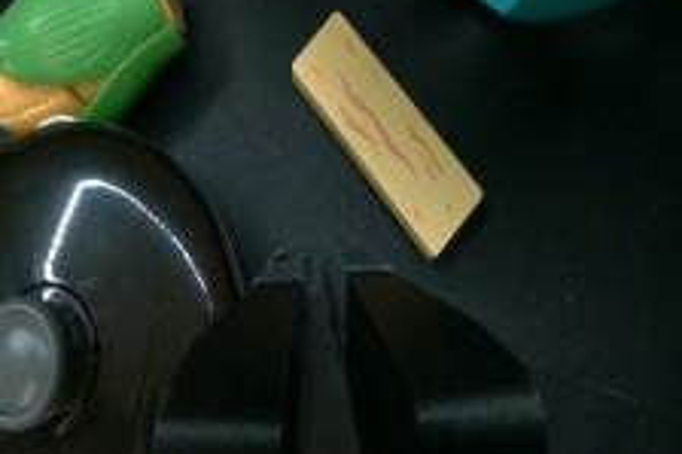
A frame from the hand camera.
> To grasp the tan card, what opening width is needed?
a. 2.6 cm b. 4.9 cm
a
